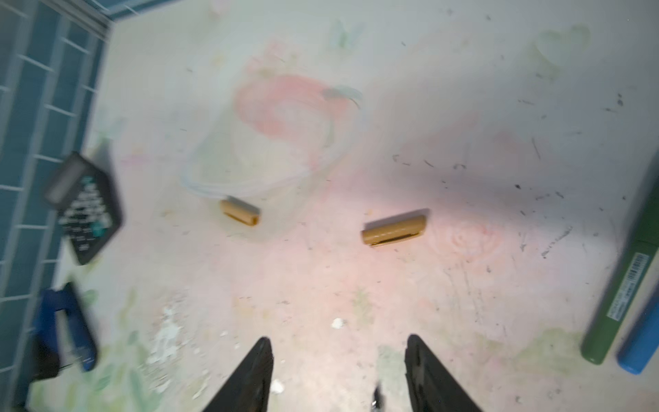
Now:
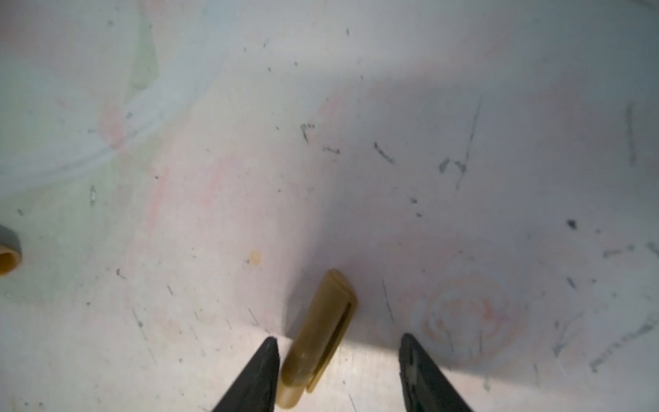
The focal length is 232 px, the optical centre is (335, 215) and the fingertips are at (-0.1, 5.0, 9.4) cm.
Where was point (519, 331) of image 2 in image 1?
[501, 239]
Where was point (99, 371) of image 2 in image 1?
[283, 275]
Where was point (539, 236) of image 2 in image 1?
[503, 193]
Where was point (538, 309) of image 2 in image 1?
[509, 227]
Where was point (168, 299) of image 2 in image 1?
[325, 235]
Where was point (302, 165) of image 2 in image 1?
[393, 171]
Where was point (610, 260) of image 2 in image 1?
[539, 201]
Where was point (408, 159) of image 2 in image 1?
[440, 165]
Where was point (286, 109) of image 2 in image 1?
[387, 150]
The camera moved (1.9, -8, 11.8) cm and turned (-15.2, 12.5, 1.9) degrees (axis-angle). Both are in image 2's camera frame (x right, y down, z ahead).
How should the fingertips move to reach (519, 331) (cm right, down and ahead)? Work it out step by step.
Same point in image 1: (501, 239)
Lens distortion: small
With the camera's turn undone = (501, 239) rotated by (15.2, -12.5, -1.9) degrees = (435, 173)
Disparity in y = 173 - 331 = -158 px
Pixels from centre = 173 - 215 = -42 px
Depth = (focal length × move down - pixels from centre × move ahead) / disparity = (232 × (-8) - (-42) × 11.8) / (-158) = (-1856 - (-495.6)) / (-158) = -1360.4 / (-158) = 8.6 cm
Right of the camera ≈ 6.9 cm
Down from the camera ≈ 4.0 cm
Offset = (right, down, depth) - fingertips = (6.9, 4.0, 8.6) - (-0.1, 5.0, 9.4) = (7.0, -1.0, -0.8) cm
Between the fingers? no
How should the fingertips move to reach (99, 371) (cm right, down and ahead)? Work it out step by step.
Same point in image 1: (283, 275)
Lens distortion: small
With the camera's turn undone = (283, 275) rotated by (15.2, -12.5, -1.9) degrees = (230, 217)
Disparity in y = 217 - 371 = -154 px
Pixels from centre = 217 - 215 = 2 px
Depth = (focal length × move down - pixels from centre × move ahead) / disparity = (232 × (-8) - 2 × 11.8) / (-154) = (-1856 - 23.6) / (-154) = -1879.6 / (-154) = 12.2 cm
Right of the camera ≈ -12.5 cm
Down from the camera ≈ 7.6 cm
Offset = (right, down, depth) - fingertips = (-12.5, 7.6, 12.2) - (-0.1, 5.0, 9.4) = (-12.4, 2.6, 2.8) cm
Between the fingers? no
